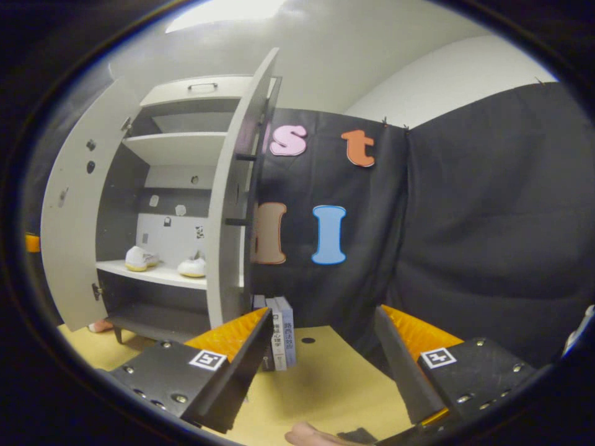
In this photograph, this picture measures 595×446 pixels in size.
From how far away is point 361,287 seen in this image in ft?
3.179

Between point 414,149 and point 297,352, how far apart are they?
53.32 inches

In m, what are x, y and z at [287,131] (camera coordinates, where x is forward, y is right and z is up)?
(0.996, -0.071, 0.578)

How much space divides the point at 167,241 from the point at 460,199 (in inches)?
50.01

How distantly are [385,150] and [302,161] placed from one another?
0.501 meters

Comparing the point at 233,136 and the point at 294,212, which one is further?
the point at 294,212

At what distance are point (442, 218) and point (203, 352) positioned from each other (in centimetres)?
101.4

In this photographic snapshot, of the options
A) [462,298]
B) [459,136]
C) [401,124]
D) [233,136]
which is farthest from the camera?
[401,124]

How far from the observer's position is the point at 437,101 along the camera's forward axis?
83.0 centimetres

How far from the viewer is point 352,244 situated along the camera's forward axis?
96.9cm

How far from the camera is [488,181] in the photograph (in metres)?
0.518

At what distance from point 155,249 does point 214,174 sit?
423mm

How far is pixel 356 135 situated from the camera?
1.020 m

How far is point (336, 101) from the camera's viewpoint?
2.067 m

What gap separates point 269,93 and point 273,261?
2.569ft

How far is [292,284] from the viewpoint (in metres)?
0.913

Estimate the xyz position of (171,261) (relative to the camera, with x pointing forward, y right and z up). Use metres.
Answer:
(0.664, -0.509, -0.164)

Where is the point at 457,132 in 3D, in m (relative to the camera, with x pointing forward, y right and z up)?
(0.660, 0.787, 0.543)

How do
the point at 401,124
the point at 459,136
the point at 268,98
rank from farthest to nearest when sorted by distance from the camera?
the point at 401,124
the point at 459,136
the point at 268,98

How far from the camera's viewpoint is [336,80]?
1.657 m

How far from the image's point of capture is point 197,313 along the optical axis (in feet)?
1.972

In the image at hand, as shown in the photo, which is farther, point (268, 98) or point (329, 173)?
point (329, 173)

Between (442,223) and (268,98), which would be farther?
(442,223)
